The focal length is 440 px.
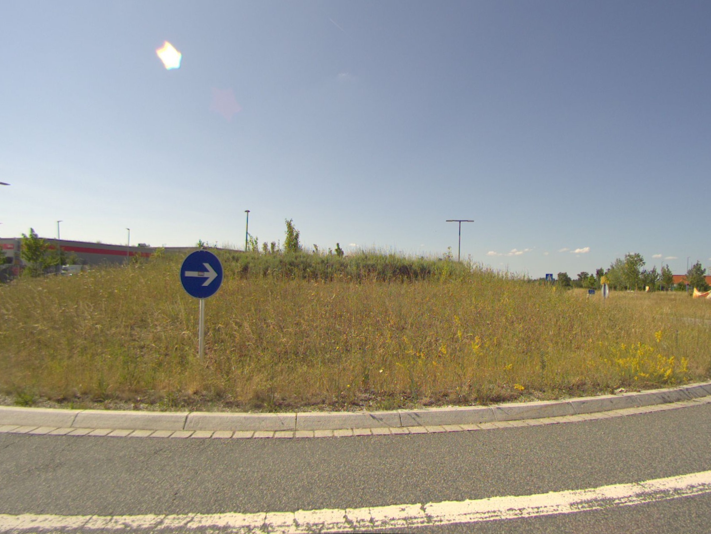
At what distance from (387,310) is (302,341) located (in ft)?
5.05

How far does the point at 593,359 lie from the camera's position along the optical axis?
6.24 metres

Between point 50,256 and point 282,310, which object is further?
point 50,256

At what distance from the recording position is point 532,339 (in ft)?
26.3

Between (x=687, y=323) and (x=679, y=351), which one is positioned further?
(x=687, y=323)

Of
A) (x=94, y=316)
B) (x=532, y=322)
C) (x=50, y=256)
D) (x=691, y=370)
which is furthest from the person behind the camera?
(x=50, y=256)

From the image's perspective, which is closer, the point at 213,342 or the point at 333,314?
the point at 213,342

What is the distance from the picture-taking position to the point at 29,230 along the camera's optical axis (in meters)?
54.4

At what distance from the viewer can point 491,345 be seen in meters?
6.78

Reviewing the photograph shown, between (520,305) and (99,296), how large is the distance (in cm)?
876

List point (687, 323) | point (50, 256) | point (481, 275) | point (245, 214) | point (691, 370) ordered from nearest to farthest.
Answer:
1. point (691, 370)
2. point (687, 323)
3. point (481, 275)
4. point (245, 214)
5. point (50, 256)

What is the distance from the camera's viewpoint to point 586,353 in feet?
21.1

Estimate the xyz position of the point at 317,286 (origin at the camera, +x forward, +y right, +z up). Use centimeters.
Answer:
(1009, -87, -44)

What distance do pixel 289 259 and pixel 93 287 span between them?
456 cm

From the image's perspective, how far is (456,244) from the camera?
132ft

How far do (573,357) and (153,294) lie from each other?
818 centimetres

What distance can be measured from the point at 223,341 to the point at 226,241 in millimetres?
7322

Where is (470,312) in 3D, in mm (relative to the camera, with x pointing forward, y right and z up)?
(8483, 2251, -843)

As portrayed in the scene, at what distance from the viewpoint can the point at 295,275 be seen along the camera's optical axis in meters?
10.8

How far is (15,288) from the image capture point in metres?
11.7

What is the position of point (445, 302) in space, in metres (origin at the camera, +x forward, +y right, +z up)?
(8.99, 1.85, -0.71)

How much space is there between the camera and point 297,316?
807 cm

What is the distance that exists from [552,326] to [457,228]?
108 ft
